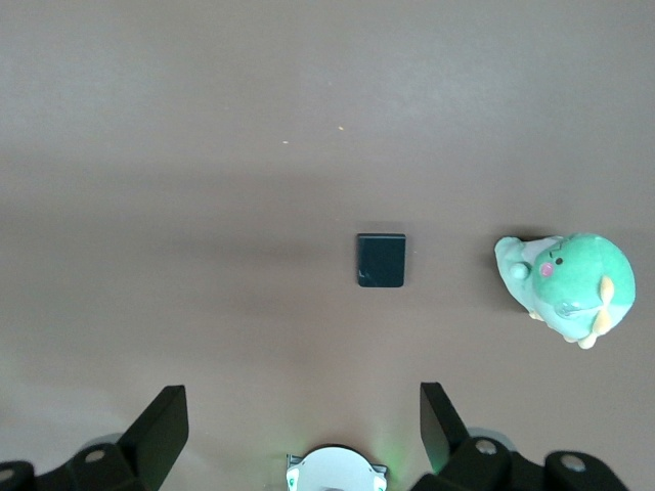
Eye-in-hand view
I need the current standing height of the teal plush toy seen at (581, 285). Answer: 17.7 centimeters
